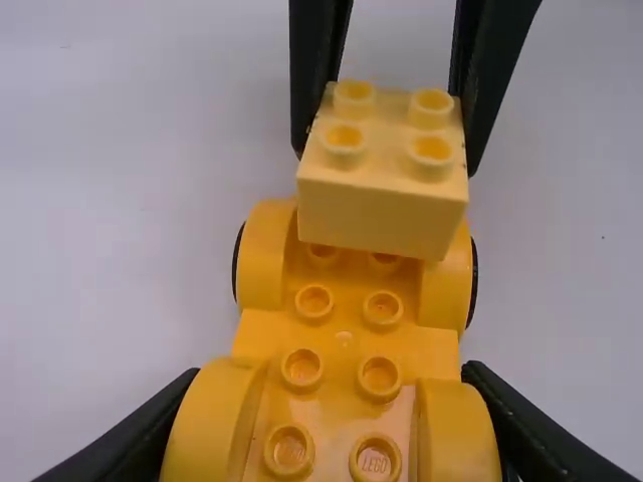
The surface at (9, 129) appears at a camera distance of 17.6 centimetres.
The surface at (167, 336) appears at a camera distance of 11.3 centimetres.
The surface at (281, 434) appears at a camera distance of 7.7 centimetres.
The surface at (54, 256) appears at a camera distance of 13.1 centimetres.
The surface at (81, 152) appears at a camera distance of 16.5 centimetres.
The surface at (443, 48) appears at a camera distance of 22.3 centimetres.
